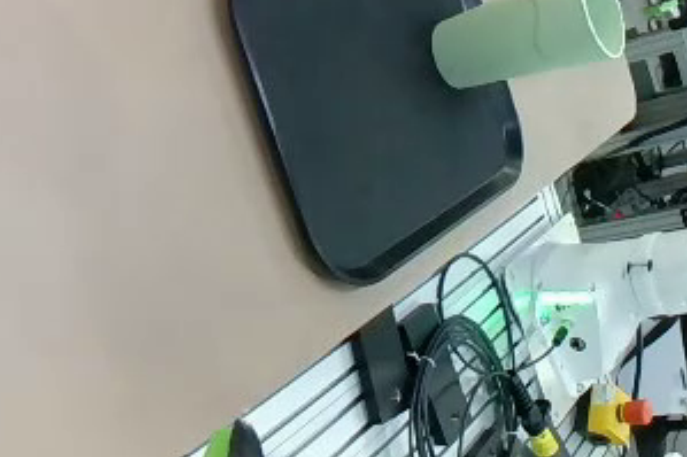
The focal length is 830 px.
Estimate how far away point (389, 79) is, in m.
0.685
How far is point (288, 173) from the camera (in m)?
0.558
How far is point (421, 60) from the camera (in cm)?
73.3
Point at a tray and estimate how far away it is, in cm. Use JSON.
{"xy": [361, 93], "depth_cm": 65.5}
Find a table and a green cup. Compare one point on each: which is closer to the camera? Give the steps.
Table: pixel (31, 150), depth: about 40.9 cm
Green cup: pixel (531, 35), depth: about 69.7 cm
Depths: 40.9 < 69.7
Closer to the camera: table
